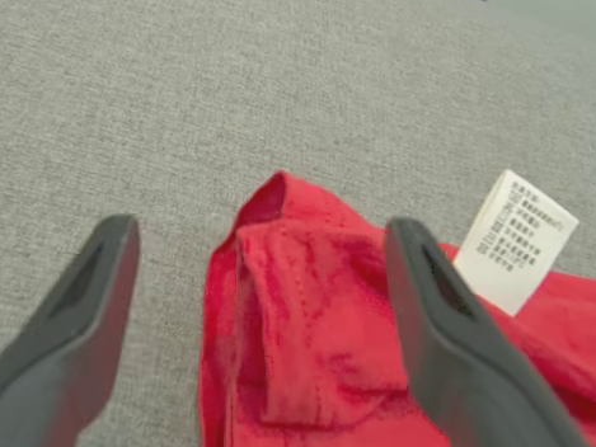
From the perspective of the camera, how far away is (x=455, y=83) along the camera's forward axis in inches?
11.86

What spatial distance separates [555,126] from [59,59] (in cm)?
23.0

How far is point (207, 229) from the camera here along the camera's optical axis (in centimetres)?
19.5

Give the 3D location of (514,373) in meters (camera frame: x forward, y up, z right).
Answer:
(0.076, -0.018, 0.025)

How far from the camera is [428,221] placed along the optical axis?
22.9cm

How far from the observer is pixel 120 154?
0.658 ft

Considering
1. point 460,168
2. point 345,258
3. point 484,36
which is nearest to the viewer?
point 345,258

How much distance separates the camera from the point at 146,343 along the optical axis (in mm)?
165

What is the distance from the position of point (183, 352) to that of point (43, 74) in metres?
0.116

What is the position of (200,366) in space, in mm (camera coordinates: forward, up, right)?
(162, -38, -26)

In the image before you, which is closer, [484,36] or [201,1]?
[201,1]

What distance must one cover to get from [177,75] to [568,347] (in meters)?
0.165

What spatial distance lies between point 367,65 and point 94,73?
0.414 feet

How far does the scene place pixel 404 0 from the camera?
0.353 meters

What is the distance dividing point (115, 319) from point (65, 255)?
96 millimetres

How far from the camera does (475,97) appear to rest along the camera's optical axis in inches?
11.79

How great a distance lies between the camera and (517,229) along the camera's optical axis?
6.44 inches

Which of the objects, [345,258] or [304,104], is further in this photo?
[304,104]

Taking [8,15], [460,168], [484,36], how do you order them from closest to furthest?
[8,15] < [460,168] < [484,36]

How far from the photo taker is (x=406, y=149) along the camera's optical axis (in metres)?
0.253

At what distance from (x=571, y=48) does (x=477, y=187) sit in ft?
0.634

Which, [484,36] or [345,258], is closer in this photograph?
[345,258]

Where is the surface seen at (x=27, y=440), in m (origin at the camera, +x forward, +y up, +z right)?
(0.066, -0.024, -0.030)
